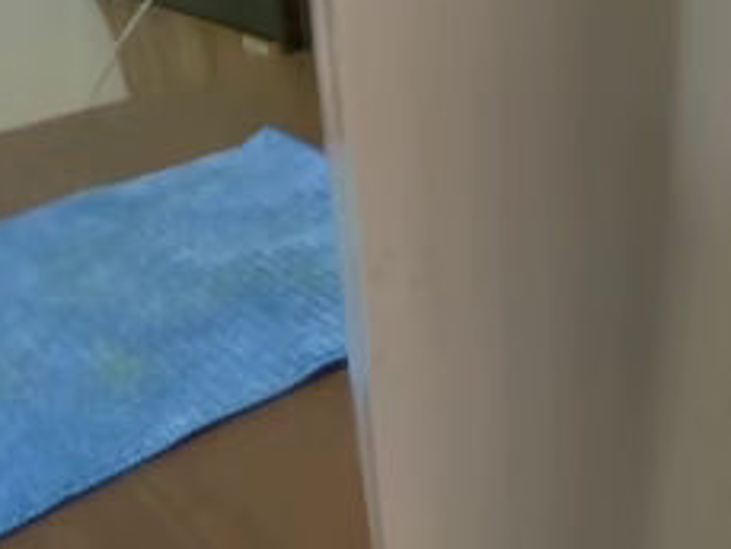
the surface at (x=716, y=110) observed depth (millimetres):
54
the surface at (x=7, y=292) distance from viewpoint (millimetres):
590
lens-to-surface at (x=218, y=397) distance (millimetres):
458
the surface at (x=716, y=110) to the surface at (x=218, y=397) dist (millimetres):
416
the surface at (x=521, y=458) to the surface at (x=7, y=292) dist (millimetres):
563
nearer the camera, the surface at (x=260, y=394) or the surface at (x=521, y=458):
surface at (x=521, y=458)
